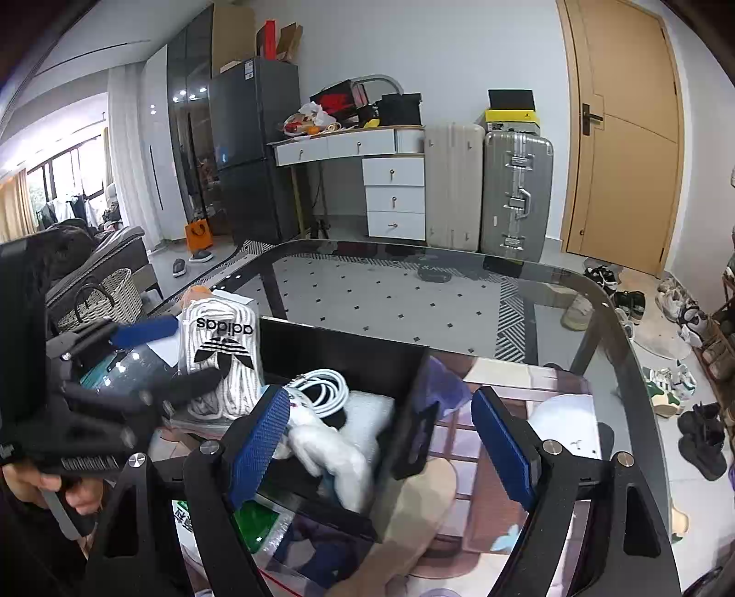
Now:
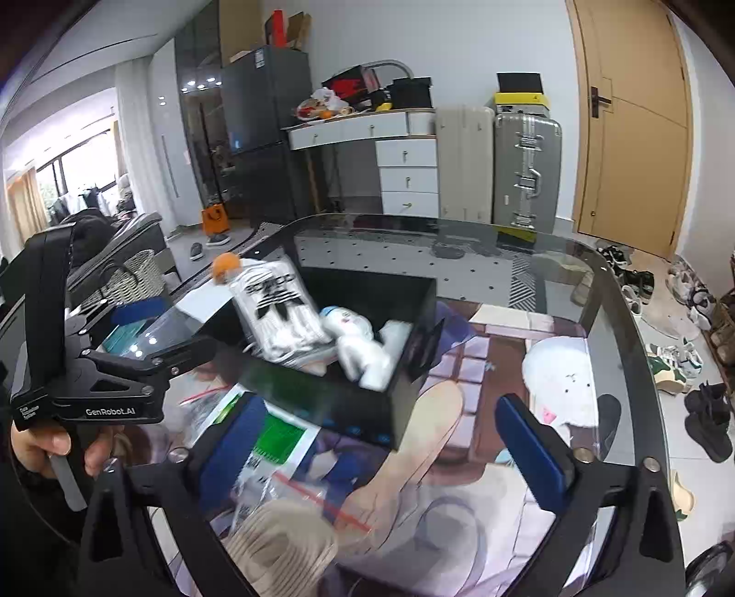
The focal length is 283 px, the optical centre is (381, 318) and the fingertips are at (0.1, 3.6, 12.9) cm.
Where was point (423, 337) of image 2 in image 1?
[412, 424]
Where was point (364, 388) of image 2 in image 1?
[336, 503]
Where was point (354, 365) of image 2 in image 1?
[318, 463]
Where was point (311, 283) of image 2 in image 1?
[270, 339]
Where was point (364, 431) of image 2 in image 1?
[341, 530]
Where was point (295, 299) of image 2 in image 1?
[244, 357]
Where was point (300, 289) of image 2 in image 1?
[254, 348]
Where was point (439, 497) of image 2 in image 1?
[430, 590]
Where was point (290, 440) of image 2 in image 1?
[264, 524]
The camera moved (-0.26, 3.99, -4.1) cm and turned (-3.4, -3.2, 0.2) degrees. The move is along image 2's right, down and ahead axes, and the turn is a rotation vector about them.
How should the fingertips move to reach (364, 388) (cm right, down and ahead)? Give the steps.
Same point in image 1: (336, 503)
Lens distortion: too large to triangulate
Depth ≈ 14.8 cm
Right of the camera = (x - centre x) * depth / focal length = (364 - 381) * 14.8 / 283 = -0.9 cm
Down from the camera = (y - centre y) * depth / focal length = (388 - 318) * 14.8 / 283 = 3.7 cm
From the fingertips = (right, down, depth) - fingertips = (-0.9, 3.7, 14.8) - (0.1, 3.6, 12.9) = (-1.0, 0.1, 1.9) cm
Between the fingers? no
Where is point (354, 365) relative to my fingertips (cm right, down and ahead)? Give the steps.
Same point in image 1: (318, 463)
Lens distortion: too large to triangulate
Depth ≈ 19.9 cm
Right of the camera = (x - centre x) * depth / focal length = (354 - 381) * 19.9 / 283 = -1.9 cm
Down from the camera = (y - centre y) * depth / focal length = (365 - 318) * 19.9 / 283 = 3.3 cm
From the fingertips = (right, down, depth) - fingertips = (-1.9, 3.3, 19.9) - (0.1, 3.6, 12.9) = (-2.0, -0.3, 7.0) cm
Between the fingers? no
